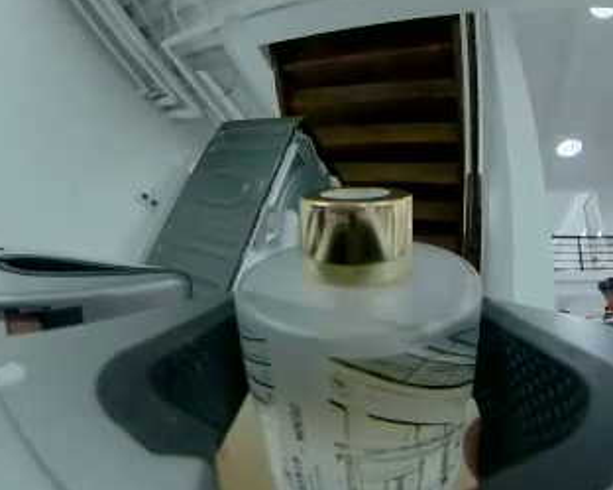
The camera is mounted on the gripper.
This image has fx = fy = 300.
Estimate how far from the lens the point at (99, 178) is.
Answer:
Approximately 221.8 cm.
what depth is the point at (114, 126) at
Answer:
Its depth is about 221.4 cm.
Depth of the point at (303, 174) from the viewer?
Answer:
Roughly 123.2 cm.
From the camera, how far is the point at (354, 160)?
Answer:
It's about 198.7 cm away.
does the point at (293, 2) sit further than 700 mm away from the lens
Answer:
yes
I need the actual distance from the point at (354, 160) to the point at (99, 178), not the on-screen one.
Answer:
Best guess: 202.8 cm.
